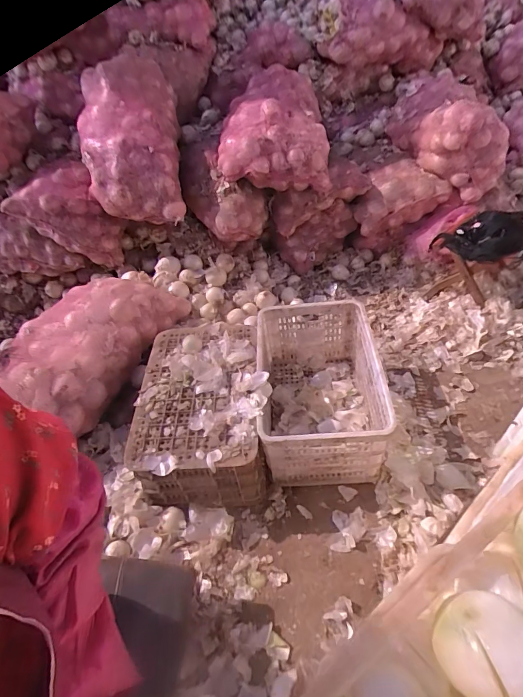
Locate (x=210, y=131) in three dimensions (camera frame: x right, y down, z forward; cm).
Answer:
(-21.7, -93.0, 163.0)

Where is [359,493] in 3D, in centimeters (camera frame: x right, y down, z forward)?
(29.6, 43.9, 114.9)

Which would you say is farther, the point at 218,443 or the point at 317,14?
the point at 317,14

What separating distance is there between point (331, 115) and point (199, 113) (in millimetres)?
779

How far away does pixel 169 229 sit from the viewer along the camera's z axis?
1623 mm

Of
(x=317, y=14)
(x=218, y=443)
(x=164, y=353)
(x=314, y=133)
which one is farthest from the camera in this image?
(x=317, y=14)

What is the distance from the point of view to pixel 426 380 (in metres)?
1.409

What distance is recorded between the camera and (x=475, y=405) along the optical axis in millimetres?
1330

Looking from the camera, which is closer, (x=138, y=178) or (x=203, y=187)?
(x=138, y=178)

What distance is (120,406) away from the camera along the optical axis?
1322 mm

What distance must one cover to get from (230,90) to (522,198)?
1.480 metres

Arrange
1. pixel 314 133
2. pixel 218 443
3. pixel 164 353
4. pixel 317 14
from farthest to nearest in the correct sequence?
pixel 317 14 → pixel 314 133 → pixel 164 353 → pixel 218 443

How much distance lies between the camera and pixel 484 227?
4.775ft

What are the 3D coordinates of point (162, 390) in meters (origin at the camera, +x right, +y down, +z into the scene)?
(-0.290, 0.125, 1.117)

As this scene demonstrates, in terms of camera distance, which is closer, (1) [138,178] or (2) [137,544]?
(2) [137,544]

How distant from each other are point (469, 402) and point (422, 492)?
42.6cm

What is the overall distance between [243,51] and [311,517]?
1.799 meters

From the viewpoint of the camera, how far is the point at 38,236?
148.8 centimetres

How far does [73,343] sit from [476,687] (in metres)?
1.222

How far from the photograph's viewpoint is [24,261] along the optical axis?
1547 millimetres

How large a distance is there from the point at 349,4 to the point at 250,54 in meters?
0.750

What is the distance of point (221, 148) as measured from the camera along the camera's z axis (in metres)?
1.468

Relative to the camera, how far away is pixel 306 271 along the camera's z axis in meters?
1.864
